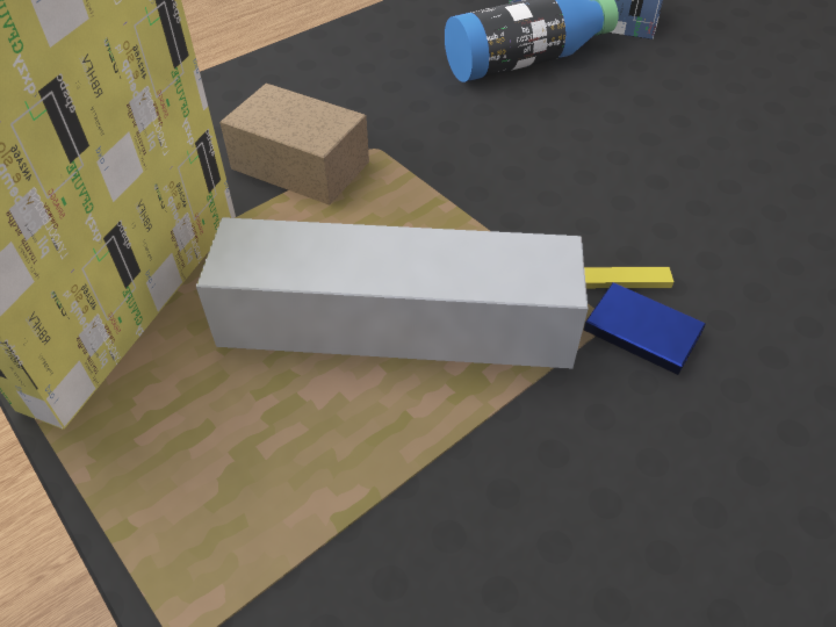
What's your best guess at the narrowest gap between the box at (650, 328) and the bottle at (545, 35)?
231 millimeters.
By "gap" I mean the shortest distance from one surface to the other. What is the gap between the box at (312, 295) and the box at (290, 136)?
73 millimeters.
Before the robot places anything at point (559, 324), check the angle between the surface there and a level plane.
90°.
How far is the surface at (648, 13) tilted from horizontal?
90°.
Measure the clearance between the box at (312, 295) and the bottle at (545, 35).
218 millimeters.
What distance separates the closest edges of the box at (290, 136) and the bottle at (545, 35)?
119 millimeters.
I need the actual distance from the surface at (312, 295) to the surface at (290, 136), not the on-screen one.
153 millimeters.
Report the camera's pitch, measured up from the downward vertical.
41°.
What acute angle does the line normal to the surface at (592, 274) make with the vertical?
0°.
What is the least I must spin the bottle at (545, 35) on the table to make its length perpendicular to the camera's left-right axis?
66°.
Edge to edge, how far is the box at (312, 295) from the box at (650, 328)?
8 millimeters.
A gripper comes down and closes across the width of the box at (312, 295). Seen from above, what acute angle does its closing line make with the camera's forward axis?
5°.
